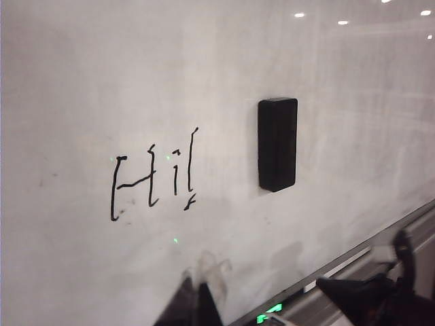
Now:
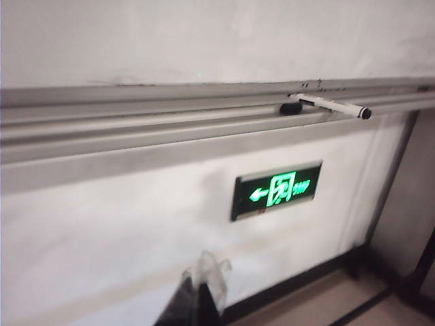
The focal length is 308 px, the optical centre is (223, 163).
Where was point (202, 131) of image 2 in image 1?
out of view
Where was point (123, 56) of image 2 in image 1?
out of view
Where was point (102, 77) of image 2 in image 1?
out of view
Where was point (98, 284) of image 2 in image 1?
out of view
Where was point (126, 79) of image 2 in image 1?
out of view
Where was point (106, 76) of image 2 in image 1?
out of view
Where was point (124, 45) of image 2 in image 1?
out of view
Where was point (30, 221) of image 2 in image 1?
out of view
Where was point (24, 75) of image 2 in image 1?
out of view
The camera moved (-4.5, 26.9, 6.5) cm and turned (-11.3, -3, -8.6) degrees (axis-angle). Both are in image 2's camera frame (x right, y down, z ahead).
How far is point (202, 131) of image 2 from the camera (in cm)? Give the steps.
Same point in image 1: out of view, so can't triangulate
Depth ≈ 36.8 cm
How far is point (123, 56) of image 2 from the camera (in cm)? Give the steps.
Same point in image 1: out of view, so can't triangulate
Depth ≈ 32.8 cm
